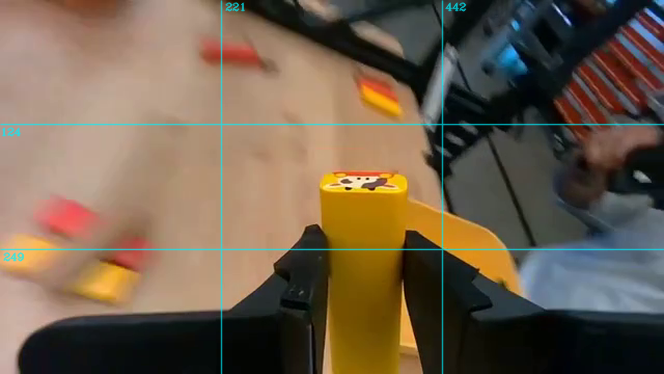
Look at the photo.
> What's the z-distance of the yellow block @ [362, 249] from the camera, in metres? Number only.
0.098
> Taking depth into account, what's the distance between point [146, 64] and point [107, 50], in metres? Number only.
0.040
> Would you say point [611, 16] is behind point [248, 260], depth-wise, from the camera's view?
yep
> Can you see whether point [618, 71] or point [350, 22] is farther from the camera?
point [618, 71]
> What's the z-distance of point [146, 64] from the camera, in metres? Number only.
0.382
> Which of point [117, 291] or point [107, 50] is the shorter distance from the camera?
point [117, 291]
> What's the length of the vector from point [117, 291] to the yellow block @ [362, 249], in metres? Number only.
0.233
